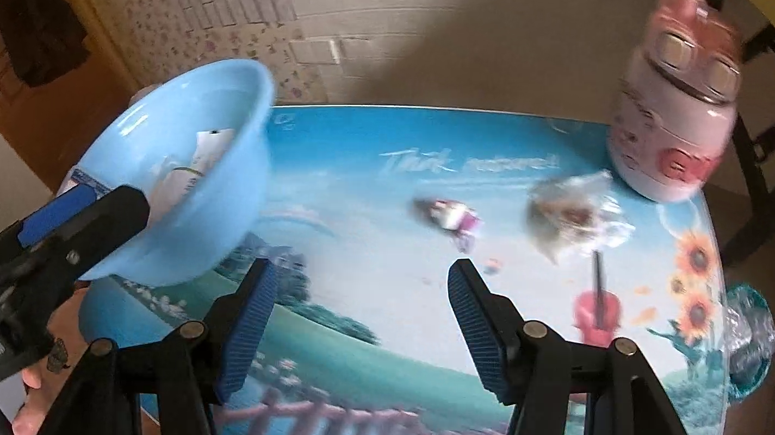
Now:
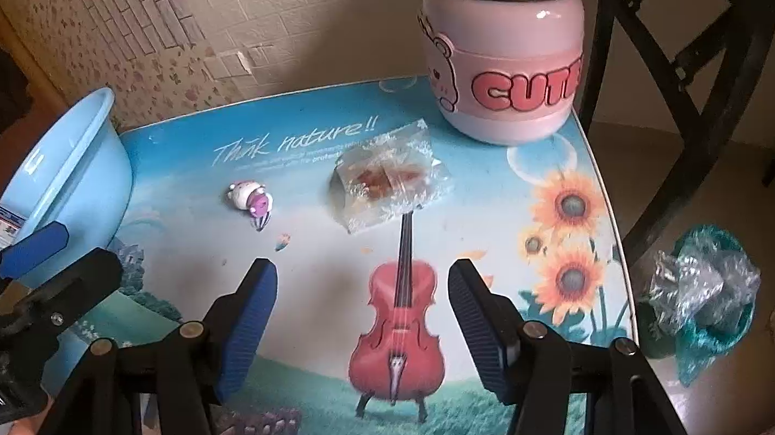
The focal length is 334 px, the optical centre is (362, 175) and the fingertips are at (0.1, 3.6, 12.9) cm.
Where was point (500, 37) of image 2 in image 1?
[690, 125]
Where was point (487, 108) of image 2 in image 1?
[664, 175]
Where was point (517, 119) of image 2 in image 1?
[678, 186]
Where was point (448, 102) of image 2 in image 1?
[634, 161]
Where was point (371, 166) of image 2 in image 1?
[577, 207]
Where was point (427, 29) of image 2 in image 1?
[635, 99]
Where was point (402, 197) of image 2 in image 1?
[598, 238]
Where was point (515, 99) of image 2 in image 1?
[686, 173]
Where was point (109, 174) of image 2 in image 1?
[259, 163]
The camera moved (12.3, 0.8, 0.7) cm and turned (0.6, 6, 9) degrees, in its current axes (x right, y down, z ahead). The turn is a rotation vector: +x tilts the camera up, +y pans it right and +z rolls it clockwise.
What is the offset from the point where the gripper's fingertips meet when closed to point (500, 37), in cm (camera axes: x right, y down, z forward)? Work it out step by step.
Match in image 1: (690, 125)
Lens distortion: too large to triangulate
Depth ≈ 14.7 cm
Right of the camera ≈ 6.9 cm
Down from the camera ≈ -7.0 cm
From the fingertips = (right, down, depth) - fingertips = (6.9, -7.0, 14.7) - (0.1, 3.6, 12.9) = (6.8, -10.6, 1.8) cm
Would the fingertips close on that exact spot? no
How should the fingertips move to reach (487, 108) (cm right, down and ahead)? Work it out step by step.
Match in image 1: (664, 175)
Lens distortion: too large to triangulate
Depth ≈ 17.8 cm
Right of the camera ≈ 7.1 cm
Down from the camera ≈ -3.9 cm
From the fingertips = (right, down, depth) - fingertips = (7.1, -3.9, 17.8) - (0.1, 3.6, 12.9) = (7.0, -7.5, 4.9) cm
Would the fingertips close on that exact spot? no
